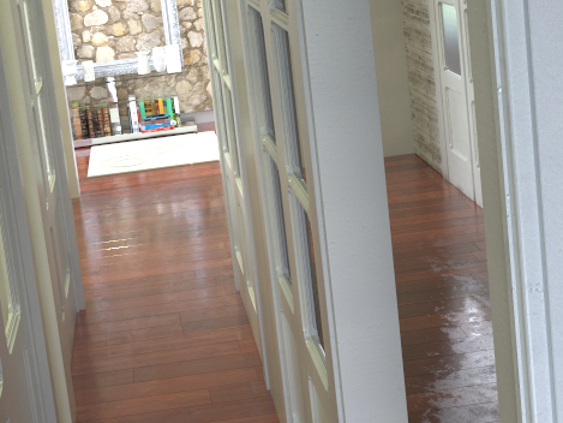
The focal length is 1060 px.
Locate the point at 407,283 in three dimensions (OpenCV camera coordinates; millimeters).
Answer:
(605, 339, 5342)

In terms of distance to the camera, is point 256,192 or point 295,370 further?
point 256,192

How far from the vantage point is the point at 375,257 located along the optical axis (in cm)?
233

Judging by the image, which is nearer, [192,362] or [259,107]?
[259,107]

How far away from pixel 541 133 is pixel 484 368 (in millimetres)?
3479

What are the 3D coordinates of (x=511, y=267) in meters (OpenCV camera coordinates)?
(0.23, 0.05, 1.09)

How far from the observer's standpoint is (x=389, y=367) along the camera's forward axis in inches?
94.5

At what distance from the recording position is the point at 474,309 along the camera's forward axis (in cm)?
496

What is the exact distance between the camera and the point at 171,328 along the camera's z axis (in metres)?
5.05

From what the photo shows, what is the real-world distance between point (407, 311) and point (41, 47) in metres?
2.10

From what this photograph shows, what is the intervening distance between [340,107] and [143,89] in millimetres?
7318

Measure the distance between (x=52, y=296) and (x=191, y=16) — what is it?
5.69 meters

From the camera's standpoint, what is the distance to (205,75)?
941 centimetres

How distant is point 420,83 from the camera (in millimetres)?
7276

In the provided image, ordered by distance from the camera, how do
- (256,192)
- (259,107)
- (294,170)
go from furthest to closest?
(256,192), (259,107), (294,170)

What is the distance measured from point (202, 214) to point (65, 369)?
278 centimetres

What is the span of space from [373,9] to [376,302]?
5340 mm

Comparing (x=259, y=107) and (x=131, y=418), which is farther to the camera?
(x=131, y=418)

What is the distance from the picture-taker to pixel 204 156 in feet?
27.0

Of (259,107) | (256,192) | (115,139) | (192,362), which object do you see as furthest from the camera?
(115,139)

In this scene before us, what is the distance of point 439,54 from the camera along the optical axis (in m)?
6.69

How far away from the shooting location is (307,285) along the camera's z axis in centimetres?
293

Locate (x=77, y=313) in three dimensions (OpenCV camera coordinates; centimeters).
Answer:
(-102, 51, 534)
